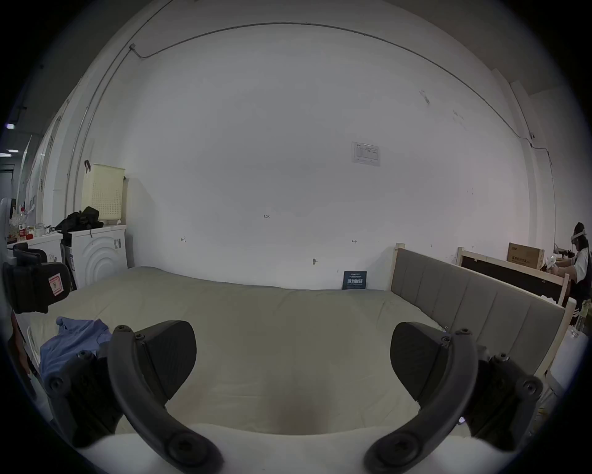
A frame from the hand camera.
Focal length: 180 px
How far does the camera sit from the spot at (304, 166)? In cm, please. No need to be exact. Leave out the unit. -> 111
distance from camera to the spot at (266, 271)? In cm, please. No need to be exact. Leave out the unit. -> 117
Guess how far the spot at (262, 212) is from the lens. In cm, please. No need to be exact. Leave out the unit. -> 113
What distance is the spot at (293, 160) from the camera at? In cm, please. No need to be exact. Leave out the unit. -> 110
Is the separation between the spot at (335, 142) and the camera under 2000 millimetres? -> Yes
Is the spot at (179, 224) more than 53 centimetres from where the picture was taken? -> Yes
